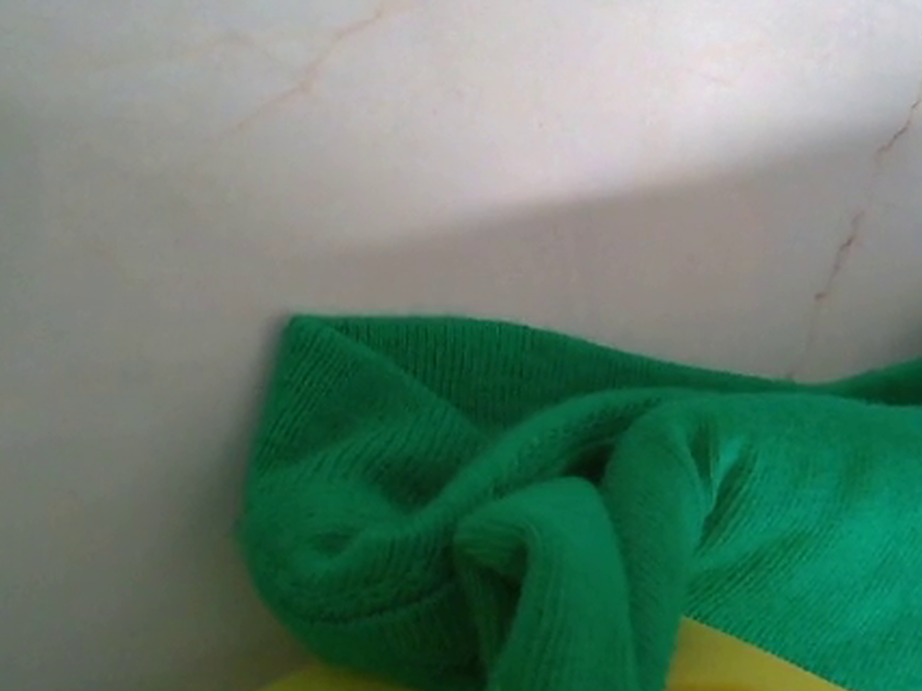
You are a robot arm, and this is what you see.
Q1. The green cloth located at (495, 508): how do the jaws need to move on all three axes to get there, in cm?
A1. left by 0.4cm, up by 3.0cm, back by 1.5cm

